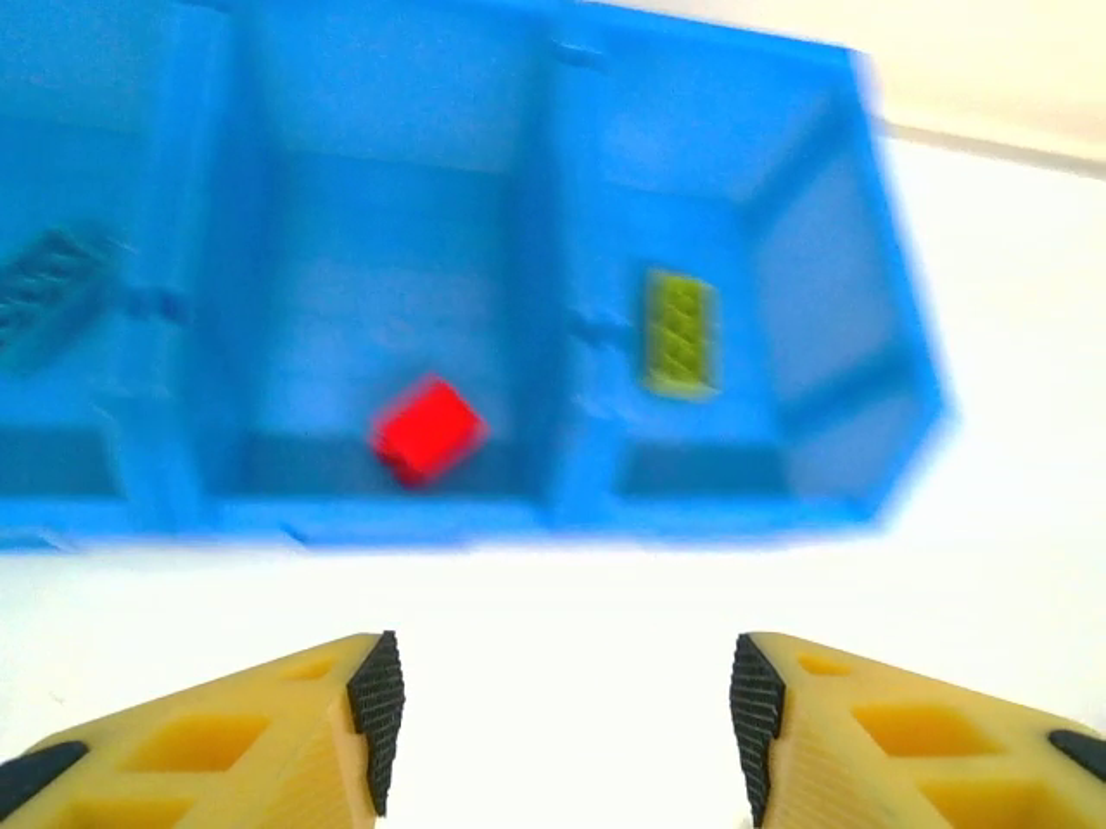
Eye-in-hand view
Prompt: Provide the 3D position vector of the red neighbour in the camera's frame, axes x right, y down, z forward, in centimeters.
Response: (-5.8, 1.0, 30.3)

